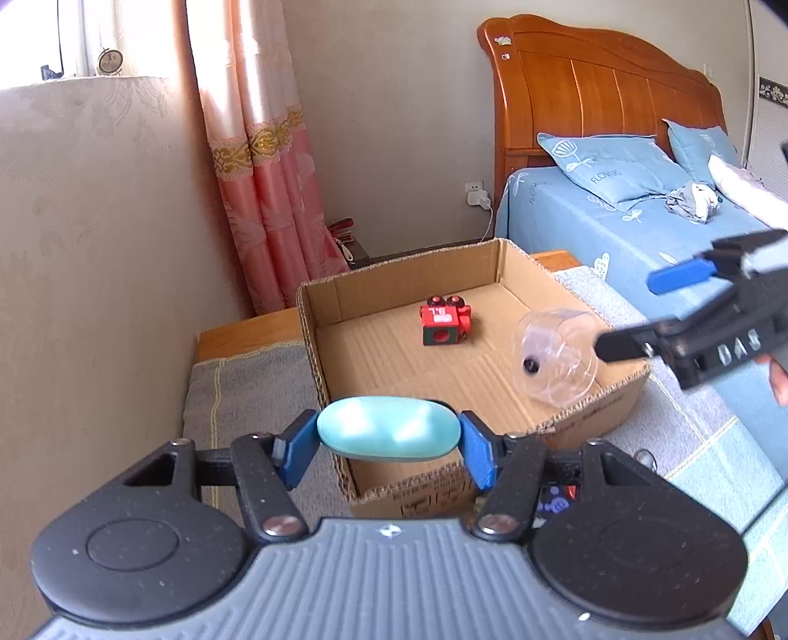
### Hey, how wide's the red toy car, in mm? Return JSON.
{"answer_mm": 51}

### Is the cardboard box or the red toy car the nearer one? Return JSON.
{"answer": "red toy car"}

